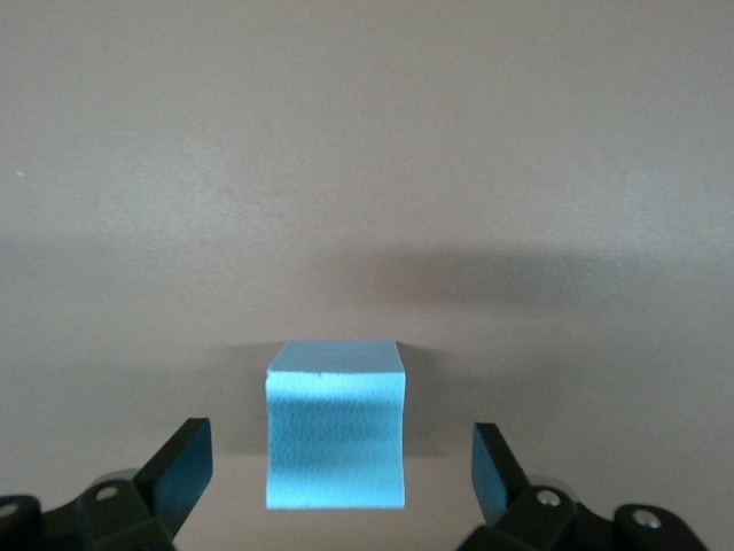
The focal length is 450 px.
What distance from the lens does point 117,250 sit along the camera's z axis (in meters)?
0.233

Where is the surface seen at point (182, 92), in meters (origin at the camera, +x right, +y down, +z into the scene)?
(-0.097, -0.097, 0.229)

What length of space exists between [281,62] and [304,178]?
61 mm

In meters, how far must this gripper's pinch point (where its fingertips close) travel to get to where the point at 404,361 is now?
0.086

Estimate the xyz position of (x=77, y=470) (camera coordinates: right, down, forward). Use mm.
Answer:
(-160, 103, 240)

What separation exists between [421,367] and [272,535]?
12.6 centimetres

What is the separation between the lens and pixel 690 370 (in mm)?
249

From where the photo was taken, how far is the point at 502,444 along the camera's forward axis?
0.135 metres

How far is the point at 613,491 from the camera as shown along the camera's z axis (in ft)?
0.828

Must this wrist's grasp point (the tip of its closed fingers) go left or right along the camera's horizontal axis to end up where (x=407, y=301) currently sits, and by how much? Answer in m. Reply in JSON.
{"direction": "right", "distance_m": 0.030}

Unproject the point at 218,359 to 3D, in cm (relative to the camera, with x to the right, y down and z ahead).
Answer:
(-8.2, 4.3, 23.9)

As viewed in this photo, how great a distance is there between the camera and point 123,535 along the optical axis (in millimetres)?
88

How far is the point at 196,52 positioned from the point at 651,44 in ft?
0.788

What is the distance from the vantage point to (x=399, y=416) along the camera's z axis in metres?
0.182

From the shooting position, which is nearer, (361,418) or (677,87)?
(361,418)

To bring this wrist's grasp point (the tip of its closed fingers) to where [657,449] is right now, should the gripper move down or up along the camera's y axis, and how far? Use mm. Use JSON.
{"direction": "down", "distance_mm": 34}

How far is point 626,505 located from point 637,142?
8.04 inches

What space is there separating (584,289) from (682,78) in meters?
0.124

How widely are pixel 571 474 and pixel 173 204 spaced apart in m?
0.265

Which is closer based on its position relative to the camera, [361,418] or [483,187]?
[361,418]

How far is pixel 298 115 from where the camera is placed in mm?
231

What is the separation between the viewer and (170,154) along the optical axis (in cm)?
23.1

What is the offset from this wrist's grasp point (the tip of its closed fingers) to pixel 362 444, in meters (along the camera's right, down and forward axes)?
(0.007, 0.006, 0.019)

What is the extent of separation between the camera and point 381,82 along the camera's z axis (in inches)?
9.12
